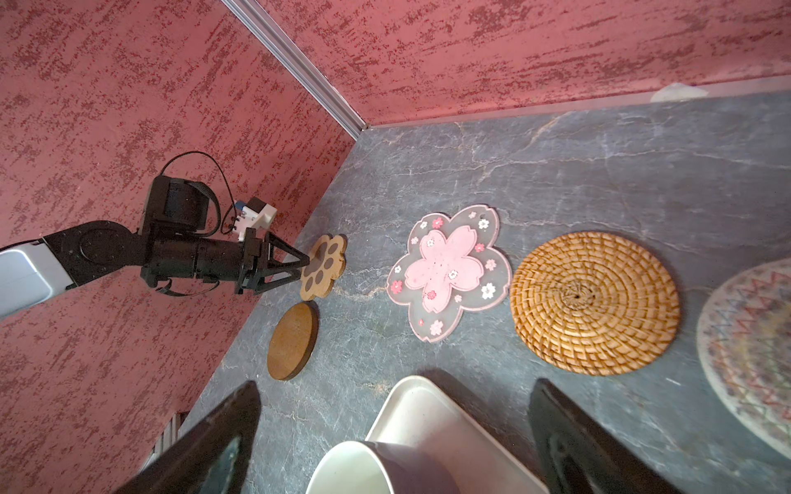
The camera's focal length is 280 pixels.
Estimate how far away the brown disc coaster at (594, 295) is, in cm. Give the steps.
Actual span ~ 10.4 cm
Edge pixels: (588, 231), (601, 375)
Span in pixels = sqrt((601 - 588)**2 + (375 - 231)**2) = 145 px
Depth = focal length * actual span / span in pixels = 280 * 10.4 / 145 = 20.1 cm
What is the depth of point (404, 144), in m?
0.499
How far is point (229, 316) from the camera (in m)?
0.625
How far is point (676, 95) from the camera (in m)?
0.255
